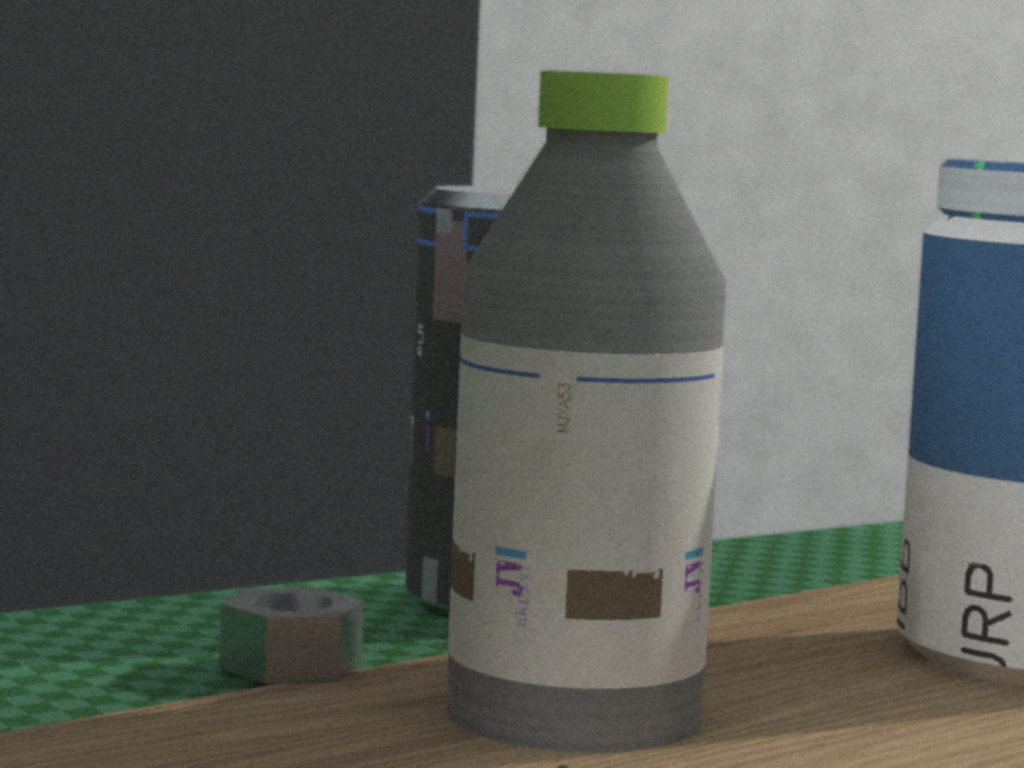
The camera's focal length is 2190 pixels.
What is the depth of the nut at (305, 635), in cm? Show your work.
Actual size: about 3.6 cm
Endpoints: (220, 635), (362, 635)
Size in pixels = 362 - 220 = 142 px
Distance from the camera = focal length * actual size / size in pixels = 2190 * 3.6 / 142 = 55.5 cm
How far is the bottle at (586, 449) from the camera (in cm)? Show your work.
Actual size: about 15.3 cm
Endpoints: (572, 751), (604, 73)
Size in pixels = sqrt((604 - 572)^2 + (751 - 73)^2) = 679 px
Distance from the camera = focal length * actual size / size in pixels = 2190 * 15.3 / 679 = 49.3 cm
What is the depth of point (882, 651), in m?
0.60
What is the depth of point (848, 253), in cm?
330.9
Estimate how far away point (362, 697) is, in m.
0.54
